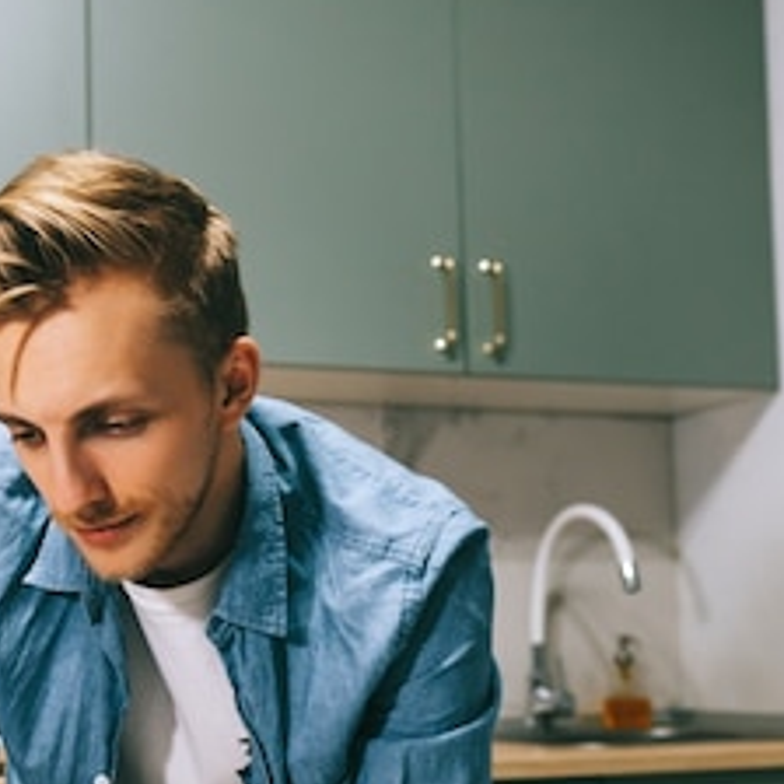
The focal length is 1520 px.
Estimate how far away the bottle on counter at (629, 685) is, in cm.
287.7
